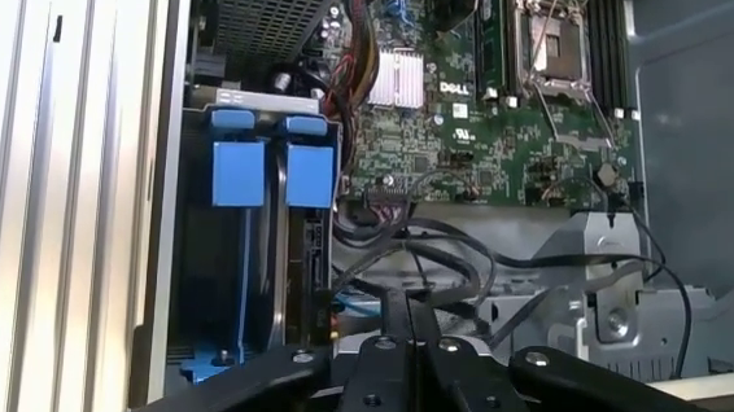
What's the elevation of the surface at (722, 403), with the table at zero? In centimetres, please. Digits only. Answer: 19.4
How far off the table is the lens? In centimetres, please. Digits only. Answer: 38.1
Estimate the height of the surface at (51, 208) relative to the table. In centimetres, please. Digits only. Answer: 0.0
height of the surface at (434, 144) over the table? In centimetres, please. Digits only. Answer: 4.2
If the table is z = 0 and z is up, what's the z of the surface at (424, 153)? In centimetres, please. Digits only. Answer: 4.1
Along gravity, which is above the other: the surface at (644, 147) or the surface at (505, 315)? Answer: surface at (505, 315)
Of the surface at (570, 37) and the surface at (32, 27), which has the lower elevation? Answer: surface at (32, 27)
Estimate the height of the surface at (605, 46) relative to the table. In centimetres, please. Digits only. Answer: 5.5
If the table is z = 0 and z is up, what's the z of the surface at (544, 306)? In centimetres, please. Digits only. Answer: 15.0
